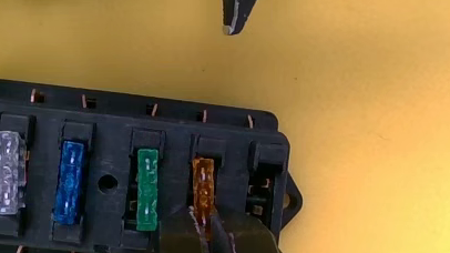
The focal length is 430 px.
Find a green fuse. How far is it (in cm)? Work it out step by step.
Position in the image: (147, 157)
Edge pixels: (146, 230), (148, 149)
Span in pixels = √((148 − 146)² + (230 − 149)²) = 81 px
True span ≈ 1.9 cm
Distance from the camera = focal length × true span / span in pixels = 430 × 1.9 / 81 = 10.1 cm
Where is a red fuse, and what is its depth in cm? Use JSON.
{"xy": [204, 196], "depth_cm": 10.5}
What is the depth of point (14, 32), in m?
0.129
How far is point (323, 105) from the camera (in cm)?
13.0
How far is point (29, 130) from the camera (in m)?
0.105
